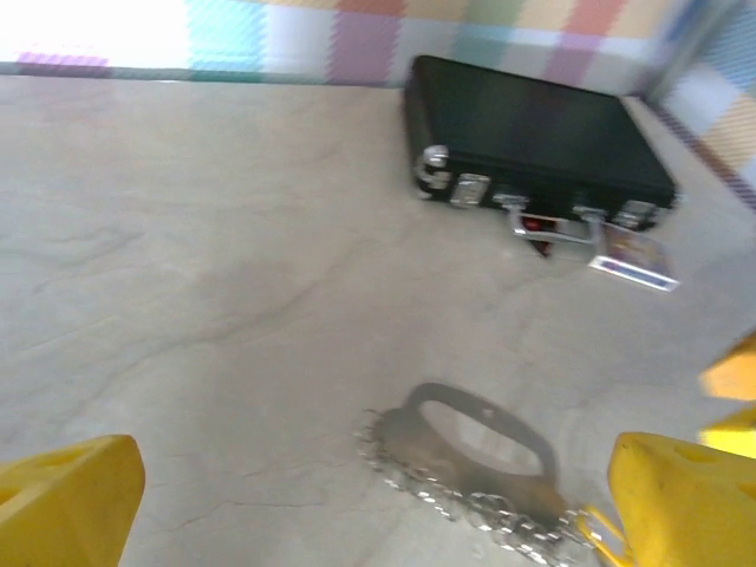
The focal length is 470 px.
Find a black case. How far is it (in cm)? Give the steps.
Position in the image: (500, 141)
Edge pixels: (405, 122), (672, 180)
Size in pixels = sqrt((672 - 405)^2 + (180 - 122)^2) = 273 px
Physical size ≈ 30.5 cm
Distance = focal length * physical size / size in pixels = 470 * 30.5 / 273 = 52.5 cm
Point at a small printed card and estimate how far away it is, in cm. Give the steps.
Position in the image: (633, 256)
Edge pixels: (600, 245), (670, 268)
Size in pixels = sqrt((670 - 600)^2 + (268 - 245)^2) = 74 px
Physical size ≈ 8.0 cm
Distance = focal length * physical size / size in pixels = 470 * 8.0 / 74 = 50.8 cm
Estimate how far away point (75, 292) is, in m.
0.347
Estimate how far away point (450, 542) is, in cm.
29.9
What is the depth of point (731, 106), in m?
0.733
